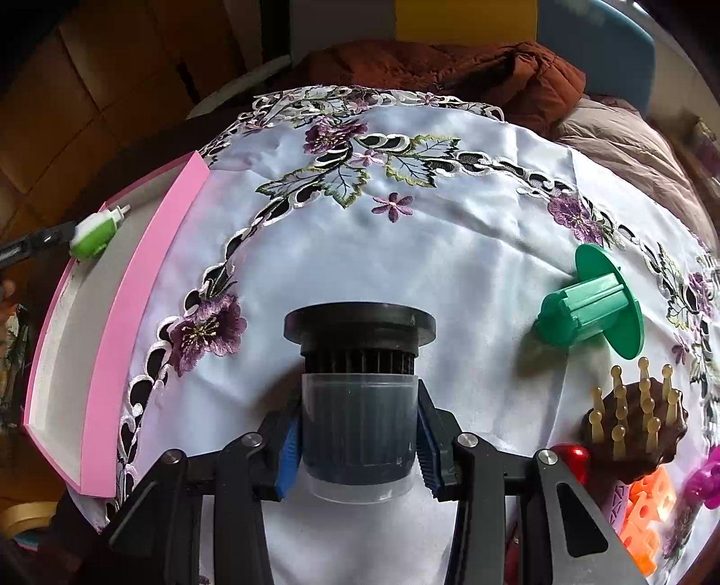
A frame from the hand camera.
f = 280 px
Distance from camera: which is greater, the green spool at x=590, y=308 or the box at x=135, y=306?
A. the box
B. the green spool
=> A. the box
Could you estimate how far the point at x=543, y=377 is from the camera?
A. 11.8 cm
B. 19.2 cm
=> A. 11.8 cm
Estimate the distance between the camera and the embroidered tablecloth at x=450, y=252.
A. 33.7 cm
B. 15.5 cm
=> B. 15.5 cm
